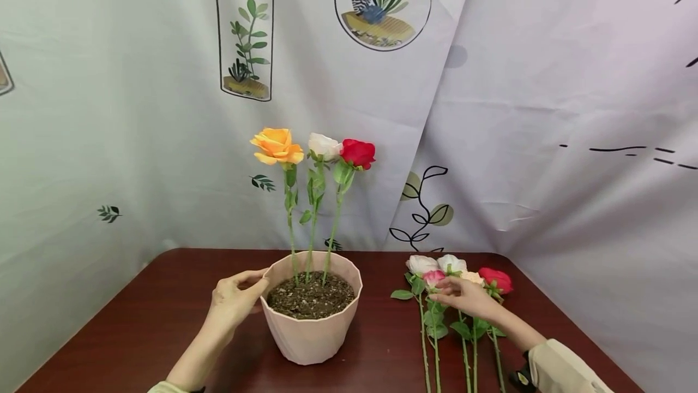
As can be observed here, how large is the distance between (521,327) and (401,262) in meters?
0.362

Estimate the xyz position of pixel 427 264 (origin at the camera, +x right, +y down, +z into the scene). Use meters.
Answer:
(0.185, 0.188, 0.636)

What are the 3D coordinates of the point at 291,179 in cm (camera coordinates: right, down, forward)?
(-11.5, -3.6, 45.8)

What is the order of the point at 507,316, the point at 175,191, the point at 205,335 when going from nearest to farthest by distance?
1. the point at 205,335
2. the point at 507,316
3. the point at 175,191

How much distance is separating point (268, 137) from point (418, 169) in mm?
385

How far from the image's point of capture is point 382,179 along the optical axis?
23.47 inches

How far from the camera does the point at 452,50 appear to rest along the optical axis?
0.497 metres

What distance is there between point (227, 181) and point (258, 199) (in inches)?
3.38

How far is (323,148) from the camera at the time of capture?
46.9 cm

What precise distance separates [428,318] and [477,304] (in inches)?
6.11

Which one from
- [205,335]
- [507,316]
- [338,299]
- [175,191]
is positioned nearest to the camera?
[205,335]

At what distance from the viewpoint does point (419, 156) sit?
63.1 centimetres

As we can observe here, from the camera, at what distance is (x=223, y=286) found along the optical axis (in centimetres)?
37.2

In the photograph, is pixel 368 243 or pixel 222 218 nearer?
pixel 222 218

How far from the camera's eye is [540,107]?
524mm

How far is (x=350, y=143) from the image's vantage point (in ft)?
1.566

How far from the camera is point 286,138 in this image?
1.385ft

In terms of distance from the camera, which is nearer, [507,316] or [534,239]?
[507,316]

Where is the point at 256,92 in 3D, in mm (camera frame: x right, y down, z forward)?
(-199, -236, 512)

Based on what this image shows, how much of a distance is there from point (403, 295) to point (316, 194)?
1.109ft

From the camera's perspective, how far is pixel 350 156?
0.479 meters

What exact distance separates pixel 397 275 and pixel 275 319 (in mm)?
371

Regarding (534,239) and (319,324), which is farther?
(534,239)
